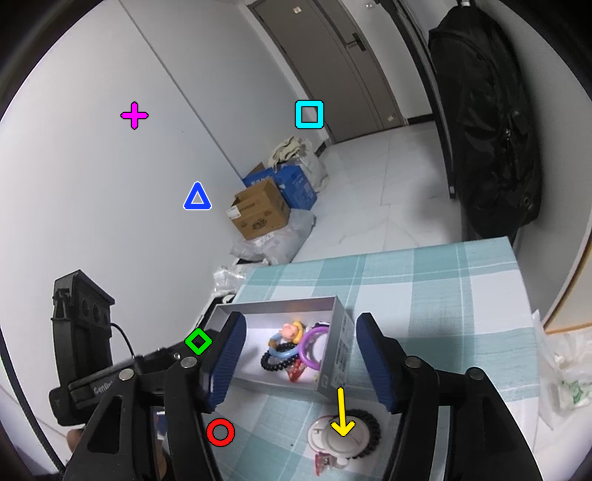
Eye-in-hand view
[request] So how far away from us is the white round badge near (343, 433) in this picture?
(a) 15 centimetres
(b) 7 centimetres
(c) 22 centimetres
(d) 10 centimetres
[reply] (a)
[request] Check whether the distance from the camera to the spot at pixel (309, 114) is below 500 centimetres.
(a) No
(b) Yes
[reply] (b)
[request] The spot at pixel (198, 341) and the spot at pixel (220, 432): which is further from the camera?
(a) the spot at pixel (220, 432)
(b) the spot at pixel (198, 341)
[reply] (a)
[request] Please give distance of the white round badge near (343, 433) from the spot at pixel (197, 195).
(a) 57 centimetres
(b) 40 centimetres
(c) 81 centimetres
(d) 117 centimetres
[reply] (d)
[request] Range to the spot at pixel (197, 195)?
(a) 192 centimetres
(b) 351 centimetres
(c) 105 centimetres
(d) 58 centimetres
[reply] (c)
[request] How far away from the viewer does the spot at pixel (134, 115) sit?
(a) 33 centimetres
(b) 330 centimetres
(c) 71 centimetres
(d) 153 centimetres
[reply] (c)
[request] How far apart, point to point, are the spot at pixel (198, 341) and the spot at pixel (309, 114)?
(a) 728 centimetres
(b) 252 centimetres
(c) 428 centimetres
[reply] (b)
